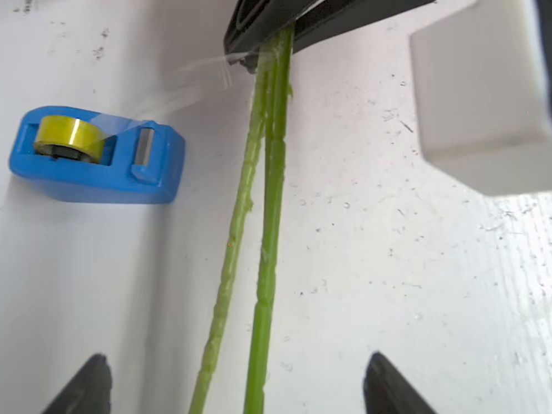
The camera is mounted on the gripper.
What's the distance between the gripper's fingertips and the yellowish tape roll at <66, 138>? Tell me briefly.
Answer:
7.9 inches, roughly.
